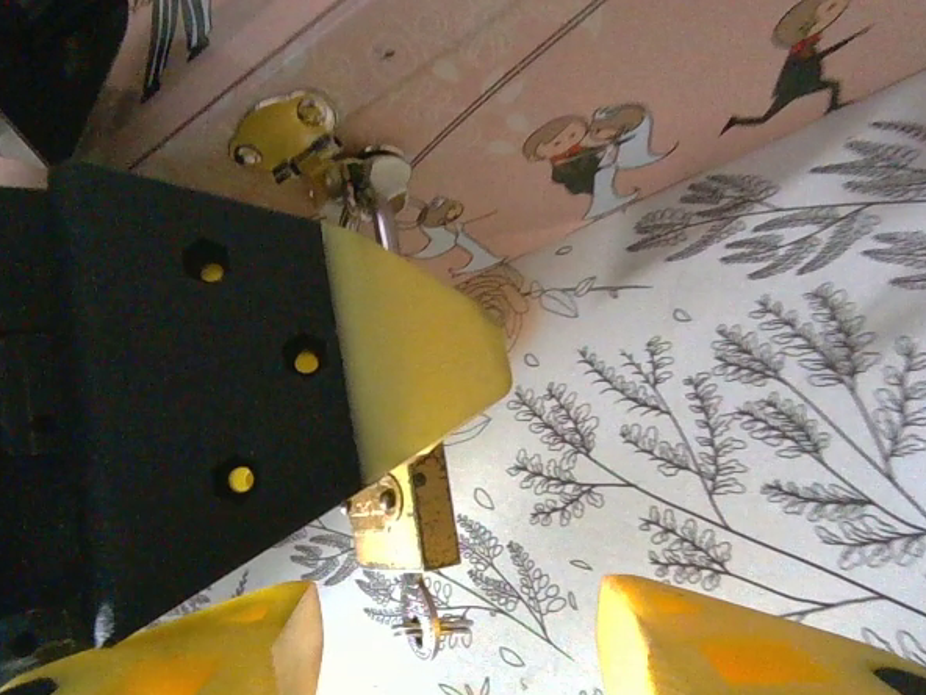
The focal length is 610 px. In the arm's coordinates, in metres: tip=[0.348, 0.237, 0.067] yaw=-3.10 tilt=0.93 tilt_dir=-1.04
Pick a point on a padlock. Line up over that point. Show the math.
Padlock: pixel (404, 518)
Spot straight below the gripper: (583, 602)
Offset right in the image ≈ -0.009 m
Offset up in the image ≈ 0.013 m
Image right, in the arm's axes = (cos(yaw), sin(yaw)) = (cos(-3.10), sin(-3.10)) = (-0.999, -0.042)
Image up, in the arm's axes = (-sin(yaw), cos(yaw)) = (0.042, -0.999)
Move = offset right × image right + offset up × image up = -0.009 × (-0.999, -0.042) + 0.013 × (0.042, -0.999) = (0.010, -0.013) m
New position = tip + move = (0.348, 0.237) + (0.010, -0.013) = (0.358, 0.224) m
Length of the move = √(0.010² + (-0.013)²) = 0.016 m
Already lined up (within 0.02 m)? 0.016 < 0.02, so yes
